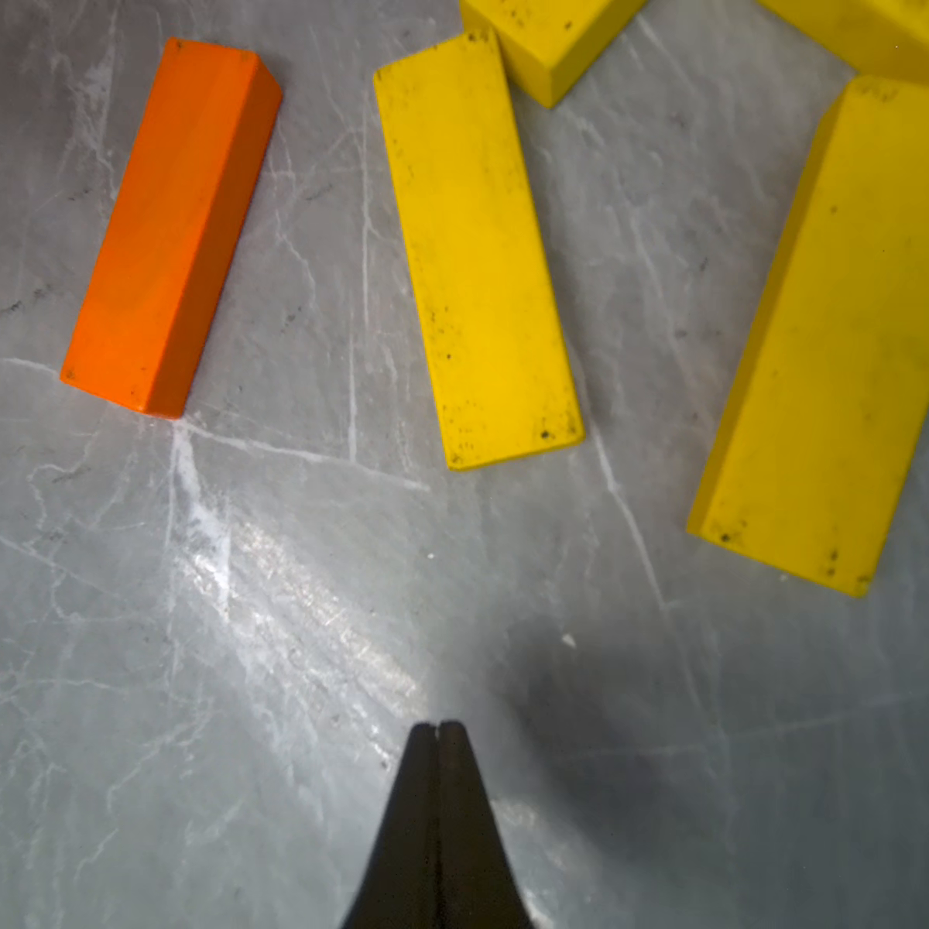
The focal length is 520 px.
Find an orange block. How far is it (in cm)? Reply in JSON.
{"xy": [192, 172], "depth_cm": 13.3}
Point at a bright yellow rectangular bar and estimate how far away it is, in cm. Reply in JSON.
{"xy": [553, 33], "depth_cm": 11.5}
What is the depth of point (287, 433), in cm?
13.6
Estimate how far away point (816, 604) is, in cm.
10.9
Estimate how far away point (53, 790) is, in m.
0.143
